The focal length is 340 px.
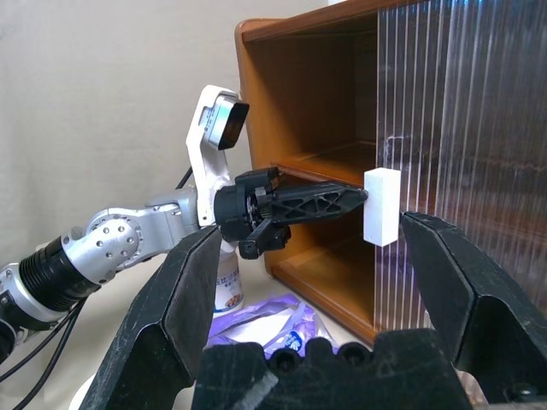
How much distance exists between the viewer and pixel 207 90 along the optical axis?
0.899ft

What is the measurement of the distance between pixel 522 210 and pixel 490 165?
3.5 centimetres

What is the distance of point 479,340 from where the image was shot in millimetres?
70

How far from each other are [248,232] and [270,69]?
0.204 m

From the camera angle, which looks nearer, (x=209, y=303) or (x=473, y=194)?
(x=209, y=303)

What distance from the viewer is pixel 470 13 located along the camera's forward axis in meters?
0.206

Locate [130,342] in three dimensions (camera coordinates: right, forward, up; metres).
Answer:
(-0.027, 0.063, -0.026)

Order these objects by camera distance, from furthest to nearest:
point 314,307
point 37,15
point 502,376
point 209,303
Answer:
point 37,15 → point 314,307 → point 209,303 → point 502,376

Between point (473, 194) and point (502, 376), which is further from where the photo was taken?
point (473, 194)

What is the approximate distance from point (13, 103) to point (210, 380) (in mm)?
842

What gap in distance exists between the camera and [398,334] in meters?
0.061

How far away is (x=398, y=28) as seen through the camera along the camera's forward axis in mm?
242

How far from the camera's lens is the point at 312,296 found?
0.393 m

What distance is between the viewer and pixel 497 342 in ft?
0.215

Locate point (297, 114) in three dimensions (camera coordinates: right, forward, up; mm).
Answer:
(35, 415, 112)

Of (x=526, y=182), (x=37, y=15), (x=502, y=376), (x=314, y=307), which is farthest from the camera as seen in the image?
(x=37, y=15)

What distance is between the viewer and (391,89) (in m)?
0.257

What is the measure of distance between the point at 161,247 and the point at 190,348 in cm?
22.2

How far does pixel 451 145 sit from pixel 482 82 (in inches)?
1.73

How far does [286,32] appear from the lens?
34.2cm

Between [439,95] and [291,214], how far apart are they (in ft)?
0.448

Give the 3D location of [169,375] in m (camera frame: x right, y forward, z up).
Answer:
(-0.021, 0.071, -0.037)

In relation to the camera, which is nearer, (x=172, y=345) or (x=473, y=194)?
(x=172, y=345)
